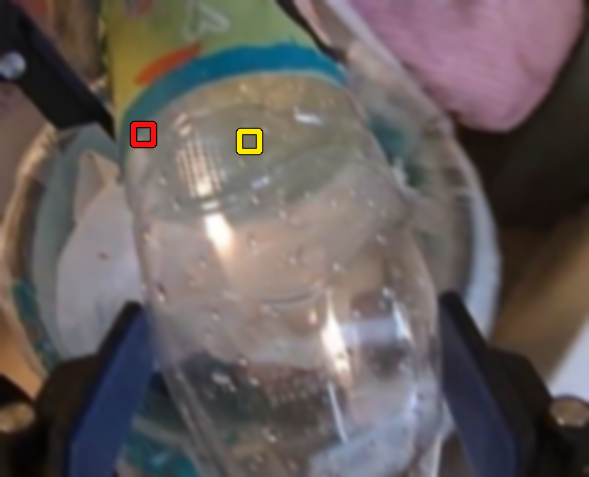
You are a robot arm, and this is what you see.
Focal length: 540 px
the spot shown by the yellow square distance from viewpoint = 3.9 inches
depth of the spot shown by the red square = 4.1 inches
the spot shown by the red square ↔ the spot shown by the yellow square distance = 0.9 inches
